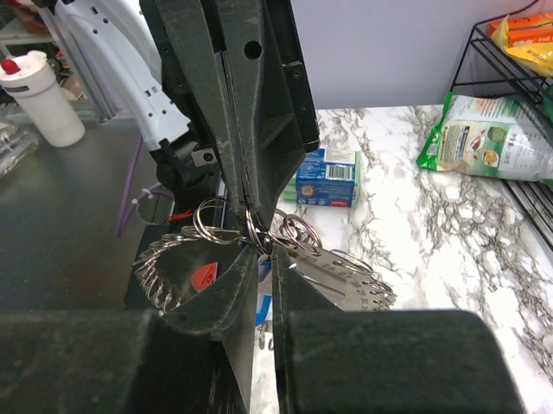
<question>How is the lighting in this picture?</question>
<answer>Bright and fairly even</answer>
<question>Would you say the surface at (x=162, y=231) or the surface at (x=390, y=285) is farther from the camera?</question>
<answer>The surface at (x=162, y=231)</answer>
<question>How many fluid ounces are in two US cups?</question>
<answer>Two US cups equal 16 US fluid ounces.</answer>
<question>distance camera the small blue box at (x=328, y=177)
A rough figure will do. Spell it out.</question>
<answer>Fifty-two centimetres</answer>
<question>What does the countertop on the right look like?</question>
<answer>White with grey marble veining</answer>
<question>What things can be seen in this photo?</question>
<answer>Robot gripper parts, metal rings with metal pieces, a blue box, a green and white bag, a wire rack, a white bottle</answer>
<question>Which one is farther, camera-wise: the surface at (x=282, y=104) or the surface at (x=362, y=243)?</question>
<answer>The surface at (x=362, y=243)</answer>
